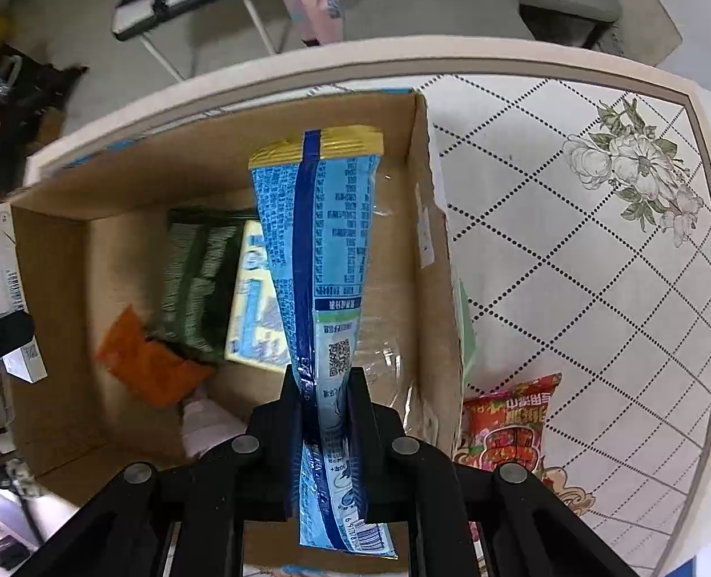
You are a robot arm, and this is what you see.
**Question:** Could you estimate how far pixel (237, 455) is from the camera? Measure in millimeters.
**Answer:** 68

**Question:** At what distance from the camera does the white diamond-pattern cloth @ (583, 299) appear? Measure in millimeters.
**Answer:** 246

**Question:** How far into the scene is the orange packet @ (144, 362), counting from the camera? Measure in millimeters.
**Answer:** 223

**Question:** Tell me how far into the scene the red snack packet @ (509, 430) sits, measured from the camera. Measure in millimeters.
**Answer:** 228

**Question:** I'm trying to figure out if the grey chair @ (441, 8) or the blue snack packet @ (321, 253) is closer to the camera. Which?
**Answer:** blue snack packet

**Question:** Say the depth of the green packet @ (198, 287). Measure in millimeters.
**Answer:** 226

